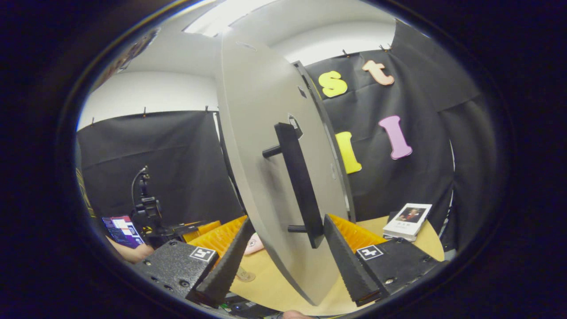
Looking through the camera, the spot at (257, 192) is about 0.122 meters away.
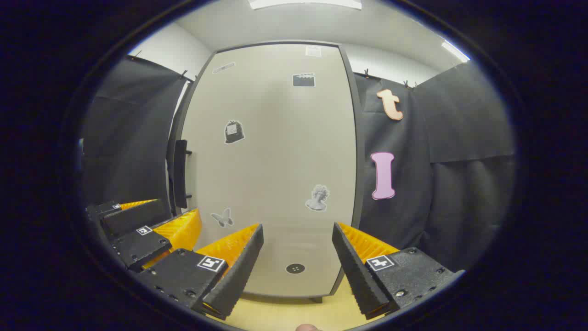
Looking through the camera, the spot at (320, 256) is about 0.252 meters away.
